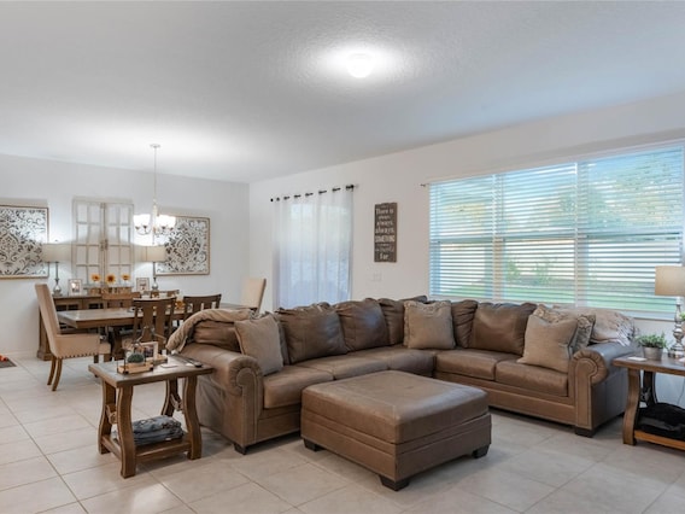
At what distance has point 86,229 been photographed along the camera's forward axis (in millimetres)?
6668

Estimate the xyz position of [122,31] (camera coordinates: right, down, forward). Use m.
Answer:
(-1.28, -1.31, 2.81)

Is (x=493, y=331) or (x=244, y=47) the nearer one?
(x=244, y=47)

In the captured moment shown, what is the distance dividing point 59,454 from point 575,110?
480cm

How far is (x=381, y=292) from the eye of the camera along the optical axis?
6.04m

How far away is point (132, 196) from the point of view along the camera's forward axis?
7122 mm

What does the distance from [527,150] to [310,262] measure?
3381 millimetres

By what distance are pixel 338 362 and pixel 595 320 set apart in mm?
2088

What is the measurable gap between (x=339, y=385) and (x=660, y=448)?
87.2 inches

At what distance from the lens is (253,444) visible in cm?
319

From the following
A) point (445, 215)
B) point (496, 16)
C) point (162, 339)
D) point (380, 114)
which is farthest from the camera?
point (445, 215)

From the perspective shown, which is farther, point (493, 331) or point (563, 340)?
point (493, 331)

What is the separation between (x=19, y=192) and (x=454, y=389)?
6.01m

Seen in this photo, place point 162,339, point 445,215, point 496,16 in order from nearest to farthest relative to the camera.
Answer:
1. point 496,16
2. point 162,339
3. point 445,215

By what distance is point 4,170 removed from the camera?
6104mm

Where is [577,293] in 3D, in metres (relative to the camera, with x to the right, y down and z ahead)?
(2.14, 0.33, 4.37)

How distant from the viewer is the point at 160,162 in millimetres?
6555

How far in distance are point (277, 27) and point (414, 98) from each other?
60.0 inches

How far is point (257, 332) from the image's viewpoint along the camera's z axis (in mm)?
3493

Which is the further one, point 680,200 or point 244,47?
point 680,200

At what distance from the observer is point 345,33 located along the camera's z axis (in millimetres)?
2805

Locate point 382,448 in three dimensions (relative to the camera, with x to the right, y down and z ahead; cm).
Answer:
(22, 105, 265)

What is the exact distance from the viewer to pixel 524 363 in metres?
3.85
